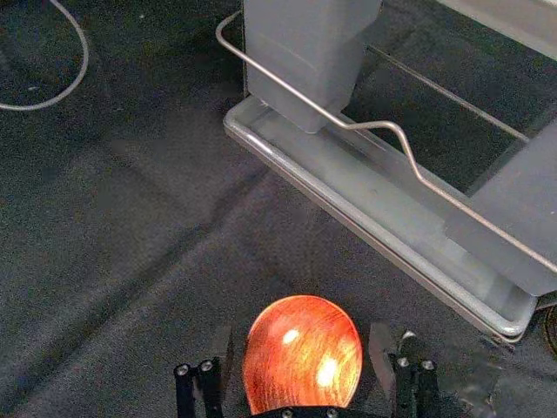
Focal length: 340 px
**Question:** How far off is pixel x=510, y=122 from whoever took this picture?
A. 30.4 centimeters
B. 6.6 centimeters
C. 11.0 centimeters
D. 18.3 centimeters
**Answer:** A

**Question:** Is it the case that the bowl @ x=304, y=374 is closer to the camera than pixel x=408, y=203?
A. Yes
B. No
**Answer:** A

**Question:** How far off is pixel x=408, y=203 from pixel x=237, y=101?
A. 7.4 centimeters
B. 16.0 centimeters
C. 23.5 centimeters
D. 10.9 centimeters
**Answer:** B

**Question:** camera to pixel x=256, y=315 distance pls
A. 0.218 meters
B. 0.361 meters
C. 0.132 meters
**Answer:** A

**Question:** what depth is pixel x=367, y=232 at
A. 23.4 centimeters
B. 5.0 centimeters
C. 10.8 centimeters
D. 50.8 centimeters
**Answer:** A

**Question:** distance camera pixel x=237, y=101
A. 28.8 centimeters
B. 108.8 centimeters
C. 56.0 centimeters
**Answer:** A

